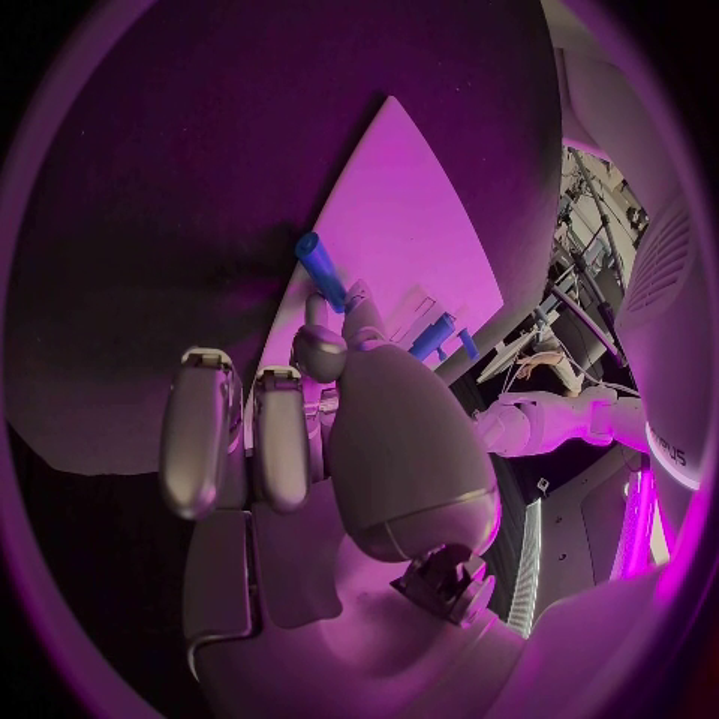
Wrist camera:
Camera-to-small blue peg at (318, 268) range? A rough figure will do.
107 millimetres
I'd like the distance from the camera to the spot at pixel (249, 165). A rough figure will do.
68 millimetres
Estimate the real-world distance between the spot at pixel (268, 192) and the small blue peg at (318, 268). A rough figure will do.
42 millimetres
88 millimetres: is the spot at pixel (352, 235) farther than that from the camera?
yes
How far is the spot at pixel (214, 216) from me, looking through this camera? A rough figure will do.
77 millimetres
